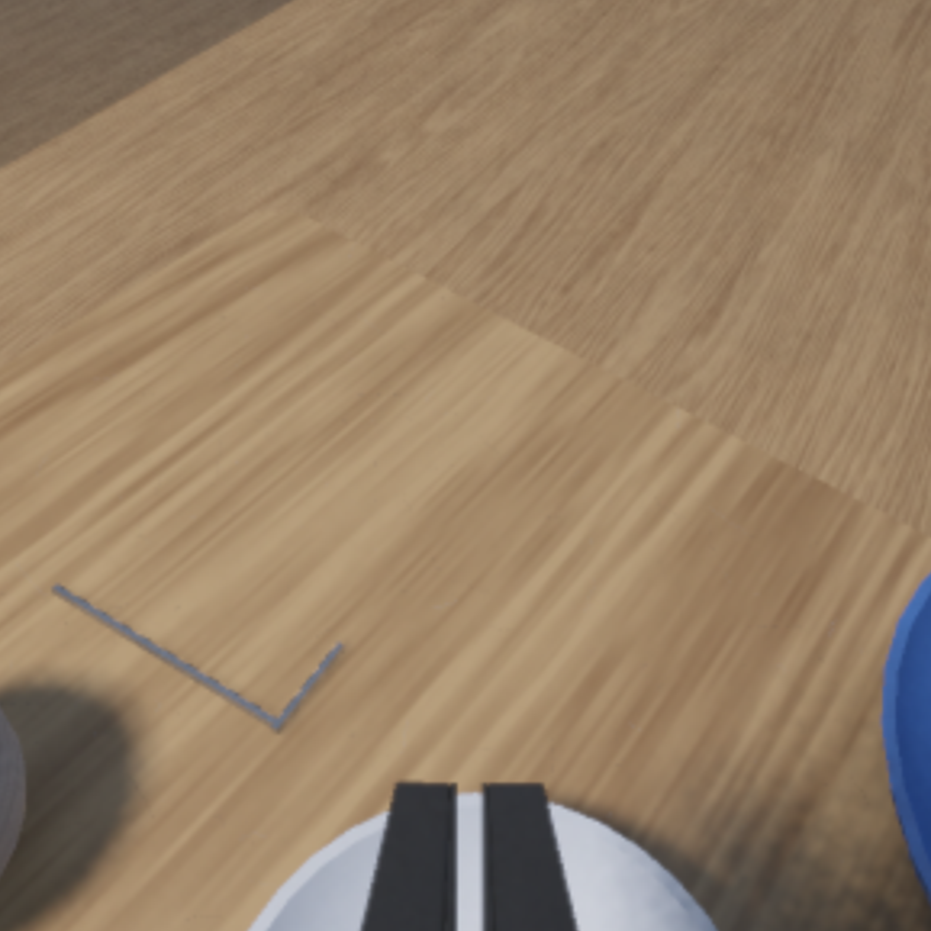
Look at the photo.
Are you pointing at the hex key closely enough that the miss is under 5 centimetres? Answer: no
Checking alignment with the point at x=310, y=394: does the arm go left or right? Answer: left
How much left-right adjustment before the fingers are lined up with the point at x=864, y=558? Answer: 12.5 centimetres right
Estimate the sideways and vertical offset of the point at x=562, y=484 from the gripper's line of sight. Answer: 3.1 centimetres right; 0.1 centimetres up
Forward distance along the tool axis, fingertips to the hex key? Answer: 15.3 centimetres
